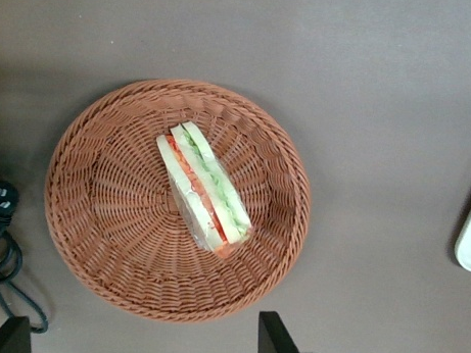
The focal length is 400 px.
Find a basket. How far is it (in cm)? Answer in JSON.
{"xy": [120, 233], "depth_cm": 49.8}
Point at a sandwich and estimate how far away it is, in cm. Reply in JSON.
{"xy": [205, 196], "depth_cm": 38.9}
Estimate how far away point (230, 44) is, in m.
0.436
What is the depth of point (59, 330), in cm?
56.5
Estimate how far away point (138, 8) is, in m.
0.427
